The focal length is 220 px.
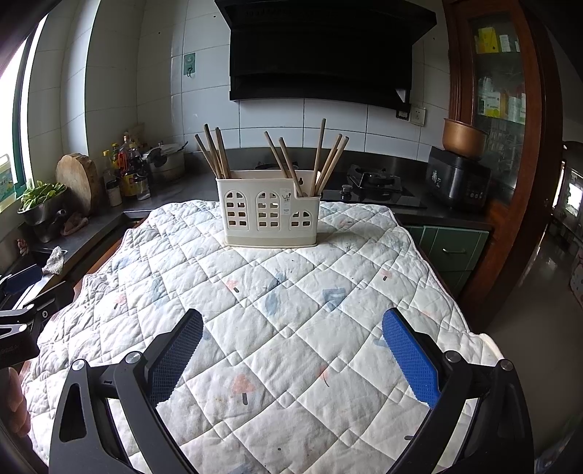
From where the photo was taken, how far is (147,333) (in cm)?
25.9

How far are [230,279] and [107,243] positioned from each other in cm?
63.0

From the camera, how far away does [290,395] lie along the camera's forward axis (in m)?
0.21

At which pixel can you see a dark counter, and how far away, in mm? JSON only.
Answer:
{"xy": [411, 200], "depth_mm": 802}

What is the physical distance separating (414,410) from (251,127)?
4.033ft

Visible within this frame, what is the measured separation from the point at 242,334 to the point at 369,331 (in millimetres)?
173

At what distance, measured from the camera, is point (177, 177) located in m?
1.00

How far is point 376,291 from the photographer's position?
34.8cm

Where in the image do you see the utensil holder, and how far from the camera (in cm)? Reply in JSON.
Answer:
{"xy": [268, 213], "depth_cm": 41.8}

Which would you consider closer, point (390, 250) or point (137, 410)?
point (137, 410)

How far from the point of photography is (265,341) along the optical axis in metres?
0.27

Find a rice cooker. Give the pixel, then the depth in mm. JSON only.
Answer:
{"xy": [457, 179], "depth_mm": 687}

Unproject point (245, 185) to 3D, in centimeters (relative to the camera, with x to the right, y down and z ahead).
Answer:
(-8.2, -11.2, 38.7)

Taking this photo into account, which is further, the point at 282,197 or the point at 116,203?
the point at 116,203

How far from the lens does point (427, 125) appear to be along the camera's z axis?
0.96 meters

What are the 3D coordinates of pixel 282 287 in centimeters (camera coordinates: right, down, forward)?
(-1.2, 6.3, 36.1)

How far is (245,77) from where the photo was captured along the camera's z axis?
2.735 feet

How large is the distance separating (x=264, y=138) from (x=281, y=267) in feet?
2.98

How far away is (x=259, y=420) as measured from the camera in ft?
0.59

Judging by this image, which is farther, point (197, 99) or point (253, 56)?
point (197, 99)

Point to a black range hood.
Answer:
[321,51]
